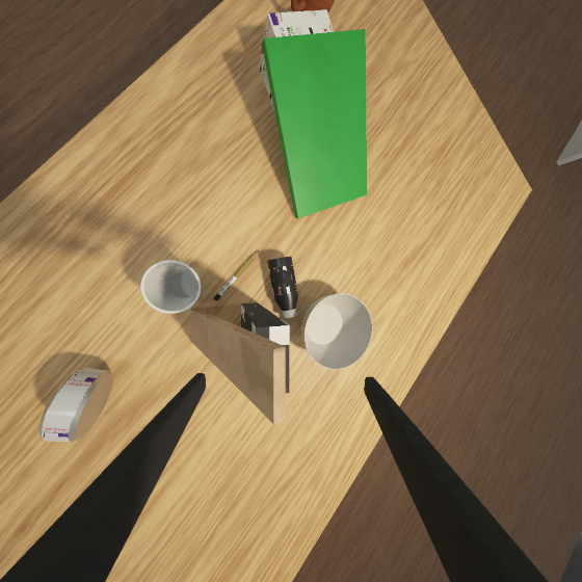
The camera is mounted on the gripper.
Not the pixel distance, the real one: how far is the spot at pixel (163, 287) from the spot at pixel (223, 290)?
8.9 cm.
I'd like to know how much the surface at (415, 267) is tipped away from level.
0°.
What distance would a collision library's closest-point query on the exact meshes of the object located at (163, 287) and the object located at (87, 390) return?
12.3 cm.
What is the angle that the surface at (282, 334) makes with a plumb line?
90°.
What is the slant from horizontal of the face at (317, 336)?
1°.
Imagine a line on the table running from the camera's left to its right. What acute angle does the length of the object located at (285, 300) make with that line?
80°.
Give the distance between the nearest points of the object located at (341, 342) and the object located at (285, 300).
1.2 cm.
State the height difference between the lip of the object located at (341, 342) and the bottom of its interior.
6.2 cm.
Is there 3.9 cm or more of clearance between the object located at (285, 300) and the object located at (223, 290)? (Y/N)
N.
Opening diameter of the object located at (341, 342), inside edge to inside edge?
13.3 cm.
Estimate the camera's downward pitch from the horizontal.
72°.
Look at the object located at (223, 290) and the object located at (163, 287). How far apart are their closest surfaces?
2.6 cm.
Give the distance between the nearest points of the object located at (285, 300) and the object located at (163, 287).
11.4 cm.
